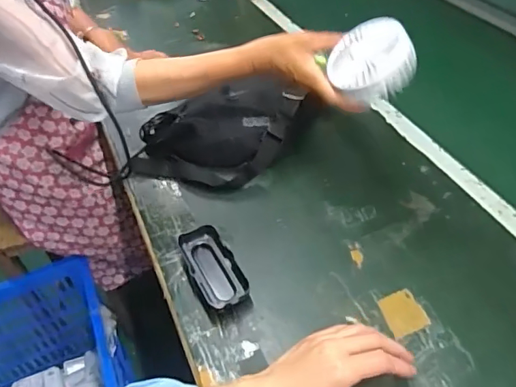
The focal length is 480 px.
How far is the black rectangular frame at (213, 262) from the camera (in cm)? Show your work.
Endpoints: (190, 231), (233, 305)
Physical size ≈ 10.4 cm
Size in pixels = √((233 − 190)² + (305 − 231)²) = 86 px
Distance = focal length × physical size ÷ size in pixels = 480 × 10.4 ÷ 86 = 58.0 cm
